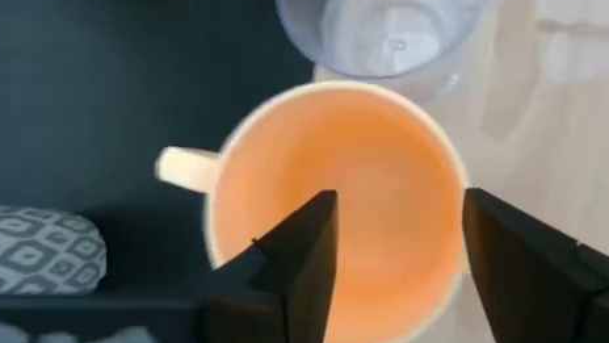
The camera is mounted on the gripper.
1. Would a person facing the camera see the handle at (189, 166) to the right of the yellow mug?
yes
2. If I want a cropped picture showing the yellow mug without the handle, should I cut from the right or left side?
left
